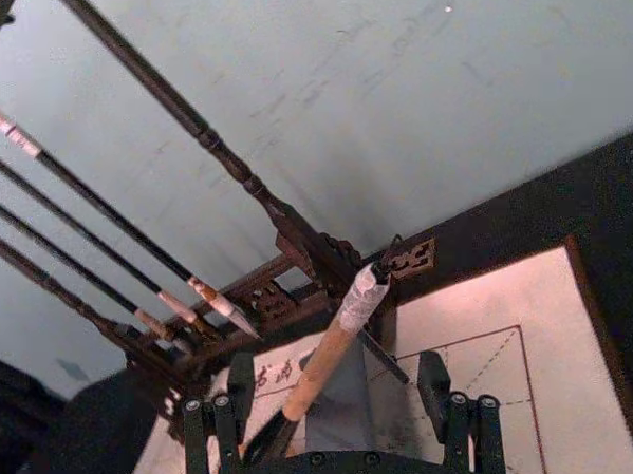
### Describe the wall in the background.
Pale blue-grey with faint marks

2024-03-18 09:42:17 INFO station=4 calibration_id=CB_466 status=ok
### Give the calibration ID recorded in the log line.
CB_466

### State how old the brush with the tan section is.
The photo can't show how old that brush is.

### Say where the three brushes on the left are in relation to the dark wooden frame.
Hanging in the frame

### Is the surface at 26,401 nearer the camera than the handle at 326,365, or is it the reverse? Reply in plain English.
That would be the handle at 326,365.

